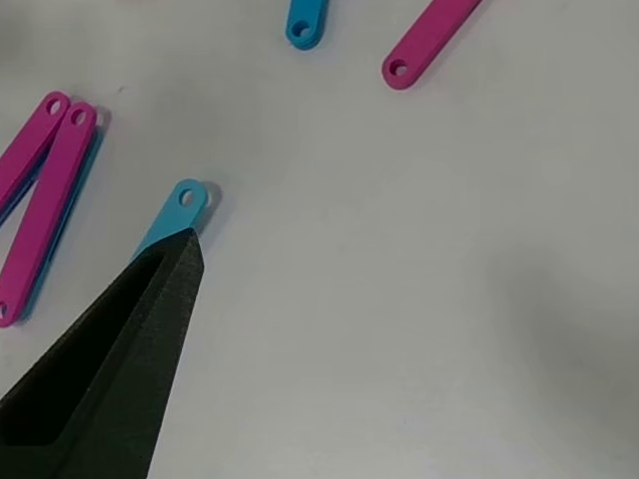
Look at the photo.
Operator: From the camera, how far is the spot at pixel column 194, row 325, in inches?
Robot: 13.0 inches or so.
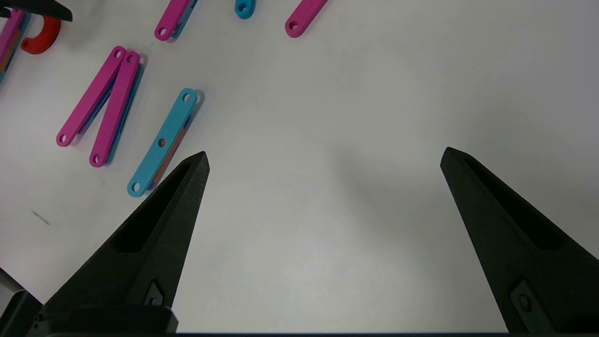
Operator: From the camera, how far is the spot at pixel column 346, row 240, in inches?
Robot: 9.6 inches or so.
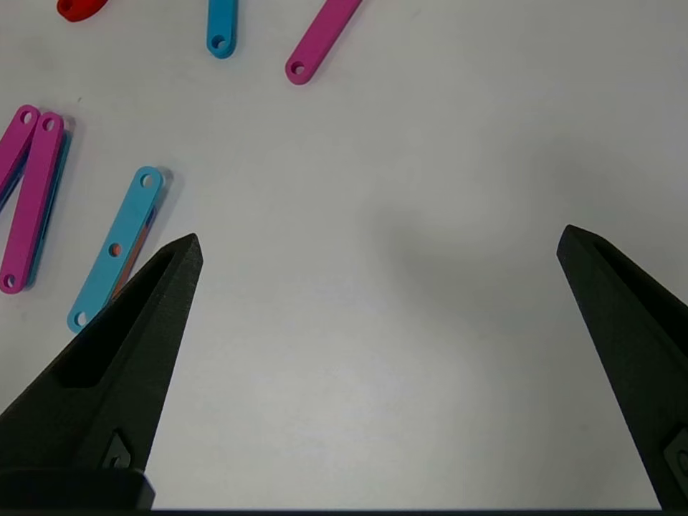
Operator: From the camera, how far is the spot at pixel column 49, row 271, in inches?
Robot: 12.8 inches or so.
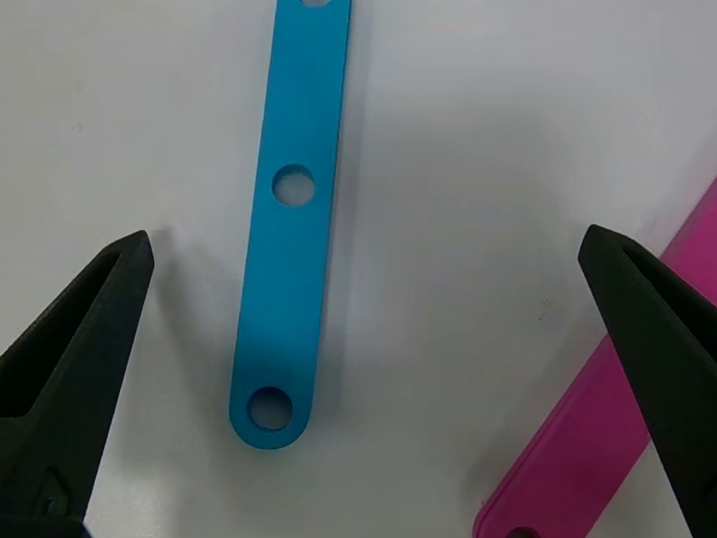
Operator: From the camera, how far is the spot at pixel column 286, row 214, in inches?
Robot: 5.0 inches or so.
